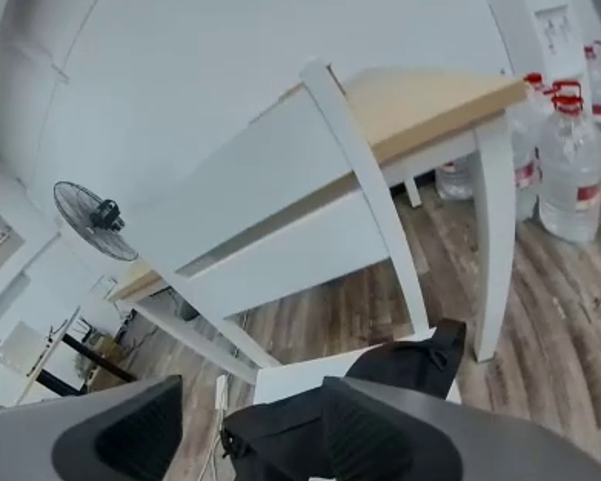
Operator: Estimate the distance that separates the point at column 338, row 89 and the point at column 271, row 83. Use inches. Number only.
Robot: 47.5
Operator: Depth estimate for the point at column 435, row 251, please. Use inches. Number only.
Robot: 41.1
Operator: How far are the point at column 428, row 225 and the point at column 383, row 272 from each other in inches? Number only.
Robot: 14.2
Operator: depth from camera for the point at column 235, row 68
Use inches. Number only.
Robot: 44.0
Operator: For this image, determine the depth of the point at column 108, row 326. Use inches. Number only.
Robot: 86.1
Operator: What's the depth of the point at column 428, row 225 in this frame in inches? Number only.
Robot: 46.7
